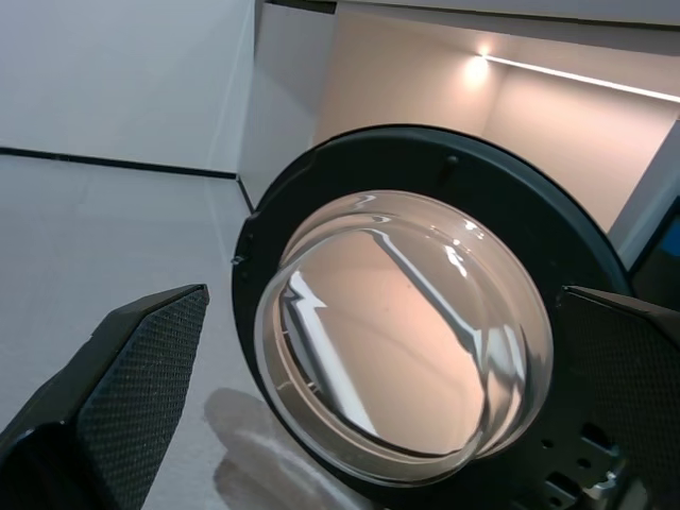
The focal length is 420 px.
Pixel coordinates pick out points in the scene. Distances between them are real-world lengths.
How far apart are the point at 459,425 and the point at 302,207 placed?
0.263 meters

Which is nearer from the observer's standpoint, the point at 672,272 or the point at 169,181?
the point at 672,272

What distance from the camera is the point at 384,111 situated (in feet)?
3.396

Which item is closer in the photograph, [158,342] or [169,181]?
[158,342]

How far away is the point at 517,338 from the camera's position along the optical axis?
1.138 ft

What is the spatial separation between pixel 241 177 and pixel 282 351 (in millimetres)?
1426

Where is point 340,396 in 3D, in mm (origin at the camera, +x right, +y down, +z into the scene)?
(2, 141, 431)

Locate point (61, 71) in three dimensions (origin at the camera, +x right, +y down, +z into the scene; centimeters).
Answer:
(-98.1, -67.4, 144.3)

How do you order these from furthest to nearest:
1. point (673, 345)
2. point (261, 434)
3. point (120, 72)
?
point (120, 72) → point (261, 434) → point (673, 345)

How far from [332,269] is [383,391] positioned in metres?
0.129

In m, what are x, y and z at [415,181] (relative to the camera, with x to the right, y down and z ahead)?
(0.069, -0.072, 0.369)

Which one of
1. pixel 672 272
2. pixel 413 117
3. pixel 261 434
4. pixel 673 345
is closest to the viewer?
pixel 673 345

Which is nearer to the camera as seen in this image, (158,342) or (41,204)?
(158,342)

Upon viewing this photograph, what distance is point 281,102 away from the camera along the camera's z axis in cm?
126.0

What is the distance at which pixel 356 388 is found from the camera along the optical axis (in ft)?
1.374

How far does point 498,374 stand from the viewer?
1.168ft

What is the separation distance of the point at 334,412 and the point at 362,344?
8.9 cm

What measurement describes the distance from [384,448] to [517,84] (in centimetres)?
103.2

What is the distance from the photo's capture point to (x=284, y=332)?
441 millimetres

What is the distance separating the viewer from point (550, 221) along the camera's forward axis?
0.322 metres

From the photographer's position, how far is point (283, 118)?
123.5cm

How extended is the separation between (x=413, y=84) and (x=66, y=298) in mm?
989

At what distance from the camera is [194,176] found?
5.884 ft
